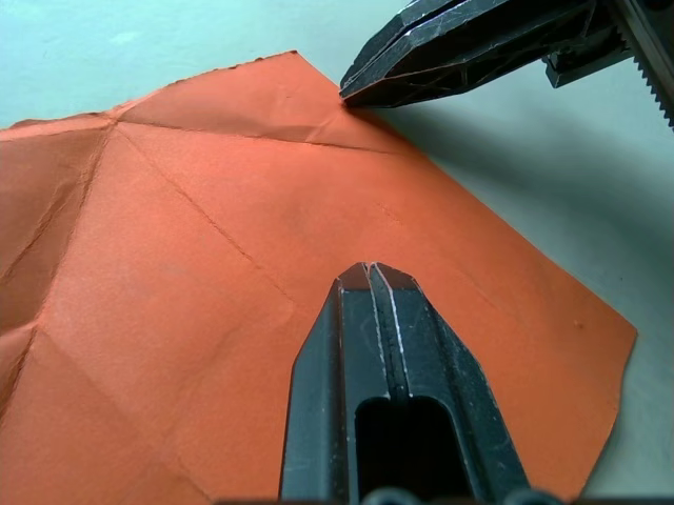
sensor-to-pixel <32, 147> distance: 10 cm.
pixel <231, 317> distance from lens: 9 cm.
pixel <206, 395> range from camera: 8 cm.
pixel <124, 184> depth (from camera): 10 cm.
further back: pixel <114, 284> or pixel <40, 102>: Pixel <40, 102>.
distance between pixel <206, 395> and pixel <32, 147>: 7 cm.
